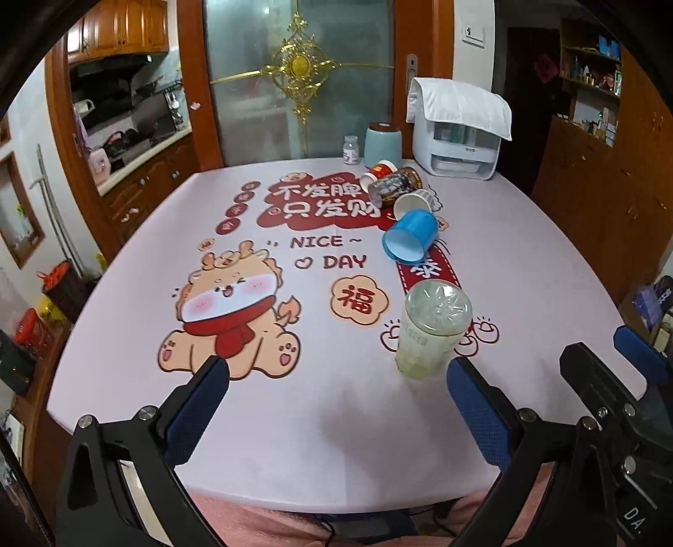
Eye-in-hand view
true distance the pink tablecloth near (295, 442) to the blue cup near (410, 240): 12.4 in
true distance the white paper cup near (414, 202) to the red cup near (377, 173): 6.3 in
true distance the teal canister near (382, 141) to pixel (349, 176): 5.4 in
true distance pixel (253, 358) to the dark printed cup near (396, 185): 16.7 in
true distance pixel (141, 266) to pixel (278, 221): 12.5 in
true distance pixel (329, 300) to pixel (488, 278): 10.8 in
